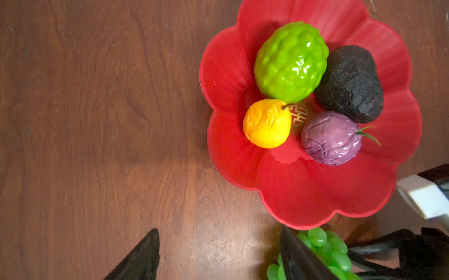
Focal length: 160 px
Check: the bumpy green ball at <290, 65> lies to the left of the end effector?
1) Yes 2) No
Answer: 2) No
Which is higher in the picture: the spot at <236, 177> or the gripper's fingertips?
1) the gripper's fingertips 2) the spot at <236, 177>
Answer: 2) the spot at <236, 177>
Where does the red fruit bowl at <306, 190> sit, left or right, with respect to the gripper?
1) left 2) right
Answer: 2) right
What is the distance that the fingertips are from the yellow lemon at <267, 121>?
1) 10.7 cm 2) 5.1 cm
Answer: 1) 10.7 cm
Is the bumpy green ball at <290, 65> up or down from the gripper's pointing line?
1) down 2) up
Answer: 2) up
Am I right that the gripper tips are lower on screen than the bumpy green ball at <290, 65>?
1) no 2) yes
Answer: 2) yes
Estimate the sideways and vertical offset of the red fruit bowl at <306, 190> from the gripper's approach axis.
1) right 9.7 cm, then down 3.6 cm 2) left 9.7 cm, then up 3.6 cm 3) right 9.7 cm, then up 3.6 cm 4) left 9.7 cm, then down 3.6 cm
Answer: 1) right 9.7 cm, then down 3.6 cm
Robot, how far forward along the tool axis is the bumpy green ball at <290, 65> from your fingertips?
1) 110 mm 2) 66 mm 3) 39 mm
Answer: 1) 110 mm
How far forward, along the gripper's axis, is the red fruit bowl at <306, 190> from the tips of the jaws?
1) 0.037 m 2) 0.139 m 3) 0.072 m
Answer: 3) 0.072 m
